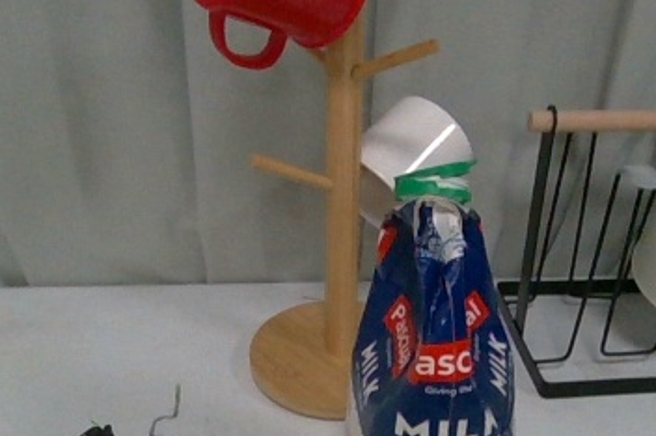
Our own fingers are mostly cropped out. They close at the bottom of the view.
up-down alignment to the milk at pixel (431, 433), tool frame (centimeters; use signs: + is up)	-12.0
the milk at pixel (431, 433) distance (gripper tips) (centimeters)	18.2
